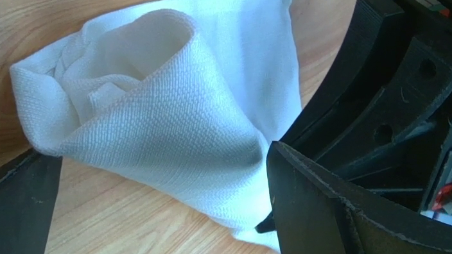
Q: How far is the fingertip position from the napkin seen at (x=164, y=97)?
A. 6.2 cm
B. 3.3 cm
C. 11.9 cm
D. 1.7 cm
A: B
